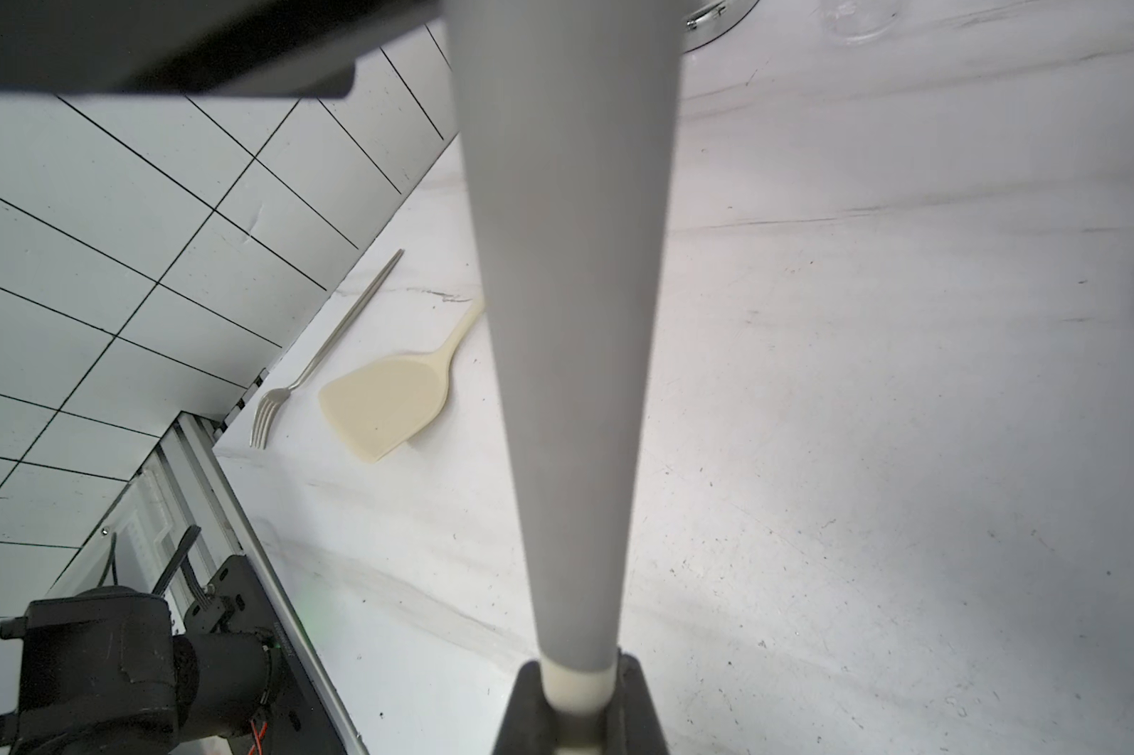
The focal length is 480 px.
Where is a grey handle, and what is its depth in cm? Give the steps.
Pixel: (379, 279)
Edge pixels: (293, 389), (402, 250)
Apparent size = √((402 - 293)² + (389 - 250)²) = 177 px
Actual size ≈ 16.6 cm
Distance from the camera = focal length × actual size / apparent size = 480 × 16.6 / 177 = 45.0 cm
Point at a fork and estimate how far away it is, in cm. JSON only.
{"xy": [275, 398], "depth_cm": 46.7}
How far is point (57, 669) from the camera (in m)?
0.248
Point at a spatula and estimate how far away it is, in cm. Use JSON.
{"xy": [379, 404], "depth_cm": 38.3}
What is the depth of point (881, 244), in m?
0.300
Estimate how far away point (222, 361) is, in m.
0.532
